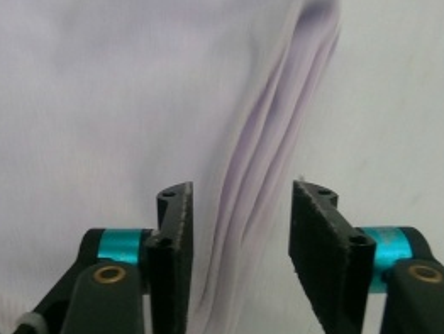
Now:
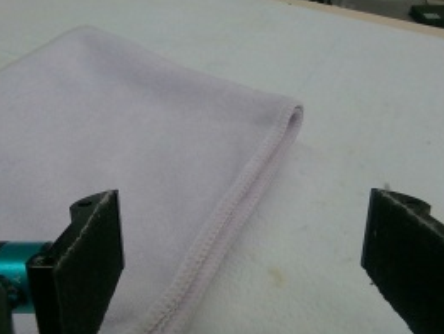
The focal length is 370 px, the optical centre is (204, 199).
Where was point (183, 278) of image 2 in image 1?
[237, 234]
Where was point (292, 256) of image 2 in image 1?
[352, 198]
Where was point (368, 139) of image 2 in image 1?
[430, 39]
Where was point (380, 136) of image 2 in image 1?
out of view
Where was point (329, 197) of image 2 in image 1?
[388, 121]
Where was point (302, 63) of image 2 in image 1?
out of view
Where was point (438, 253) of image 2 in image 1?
on the gripper
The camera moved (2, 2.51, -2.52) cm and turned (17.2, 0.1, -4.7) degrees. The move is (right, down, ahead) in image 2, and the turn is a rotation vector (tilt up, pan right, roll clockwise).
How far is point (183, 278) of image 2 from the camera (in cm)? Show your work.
Match in image 1: (237, 234)
Lens distortion: small
Corrected for the turn = (237, 234) rotated by (-17.2, -0.1, 4.7) degrees = (231, 356)
Disparity in y = 356 - 278 = 78 px
Pixels from centre = 356 - 199 = 157 px
Depth = (focal length · move down - pixels from centre · move ahead) / disparity = (370 · 2.51 - 157 · (-2.52)) / 78 = (928.7 - (-395.64)) / 78 = 1324.34 / 78 = 17.0 cm
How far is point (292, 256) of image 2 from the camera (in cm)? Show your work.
Match in image 1: (352, 198)
Lens distortion: small
Corrected for the turn = (352, 198) rotated by (-17.2, -0.1, 4.7) degrees = (354, 325)
Disparity in y = 325 - 256 = 69 px
Pixels from centre = 325 - 199 = 126 px
Depth = (focal length · move down - pixels from centre · move ahead) / disparity = (370 · 2.51 - 126 · (-2.52)) / 69 = (928.7 - (-317.52)) / 69 = 1246.22 / 69 = 18.1 cm
